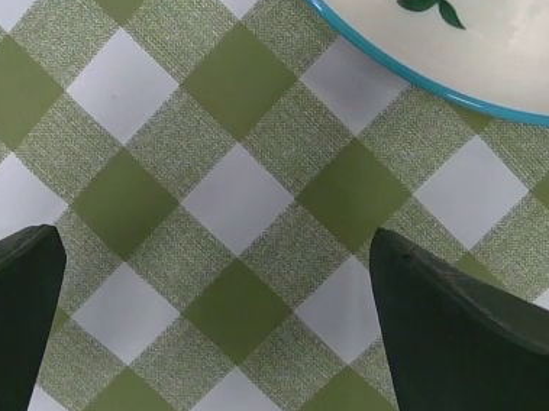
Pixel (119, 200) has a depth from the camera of 167 mm.
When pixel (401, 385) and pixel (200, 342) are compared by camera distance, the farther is pixel (200, 342).
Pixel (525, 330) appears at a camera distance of 85 mm.
